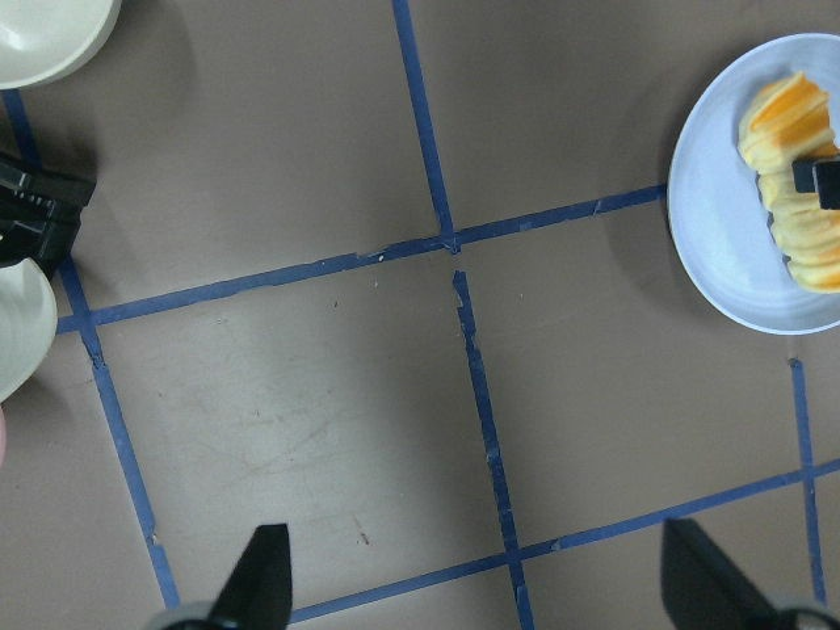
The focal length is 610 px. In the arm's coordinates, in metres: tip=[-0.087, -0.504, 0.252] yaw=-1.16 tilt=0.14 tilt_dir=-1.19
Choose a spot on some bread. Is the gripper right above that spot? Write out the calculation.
Bread: pixel (778, 190)
Going straight down, the gripper lands at: (392, 358)
Gap right in the image: about 0.262 m
Gap up in the image: about 0.108 m
Image right, in the arm's axes = (cos(yaw), sin(yaw)) = (cos(-1.16), sin(-1.16)) = (0.399, -0.917)
Image up, in the arm's axes = (-sin(yaw), cos(yaw)) = (0.917, 0.399)
Move = gap right * image right + gap up * image up = 0.262 * (0.399, -0.917) + 0.108 * (0.917, 0.399) = (0.204, -0.197) m
New position = tip + move = (-0.087, -0.504) + (0.204, -0.197) = (0.117, -0.701) m
Distance to move = sqrt(0.204^2 + (-0.197)^2) = 0.284 m
Lined up (within 0.02 m)? 0.284 >= 0.02, so no
